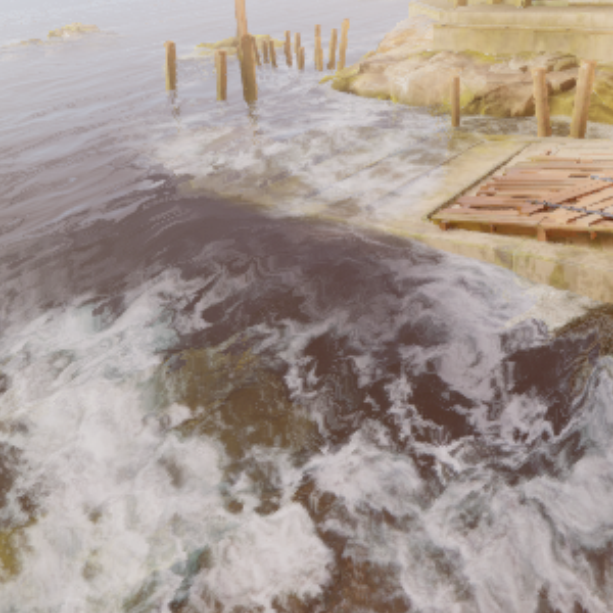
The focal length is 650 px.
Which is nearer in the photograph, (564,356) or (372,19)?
(564,356)

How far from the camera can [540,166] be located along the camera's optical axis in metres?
15.8

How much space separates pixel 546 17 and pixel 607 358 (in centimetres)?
1426

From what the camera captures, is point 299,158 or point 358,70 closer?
point 299,158

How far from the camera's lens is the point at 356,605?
7.43m

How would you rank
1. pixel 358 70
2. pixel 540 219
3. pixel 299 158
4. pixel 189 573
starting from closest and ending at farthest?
1. pixel 189 573
2. pixel 540 219
3. pixel 299 158
4. pixel 358 70

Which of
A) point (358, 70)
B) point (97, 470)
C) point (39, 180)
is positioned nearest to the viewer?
point (97, 470)

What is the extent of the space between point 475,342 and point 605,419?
7.70ft

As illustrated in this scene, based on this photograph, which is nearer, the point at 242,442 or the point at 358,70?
the point at 242,442

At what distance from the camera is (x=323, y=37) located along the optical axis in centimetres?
4533

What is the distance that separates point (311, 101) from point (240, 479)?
2152 centimetres

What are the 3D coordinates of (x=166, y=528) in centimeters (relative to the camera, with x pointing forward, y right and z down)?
(821, -174, 258)

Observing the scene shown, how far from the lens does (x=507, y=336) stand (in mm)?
12188

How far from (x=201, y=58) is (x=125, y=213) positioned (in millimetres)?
21951

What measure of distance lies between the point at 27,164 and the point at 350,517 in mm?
20277

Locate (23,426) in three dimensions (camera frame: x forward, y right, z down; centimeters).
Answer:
(970, -428, 175)

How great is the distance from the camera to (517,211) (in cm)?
1335

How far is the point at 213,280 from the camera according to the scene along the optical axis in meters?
14.7

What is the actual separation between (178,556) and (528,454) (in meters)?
4.79

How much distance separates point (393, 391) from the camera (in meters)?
10.8

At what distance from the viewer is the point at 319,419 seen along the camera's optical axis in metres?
10.2

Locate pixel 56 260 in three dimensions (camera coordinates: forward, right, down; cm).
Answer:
(1601, -643, -119)

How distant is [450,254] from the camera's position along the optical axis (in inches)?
527
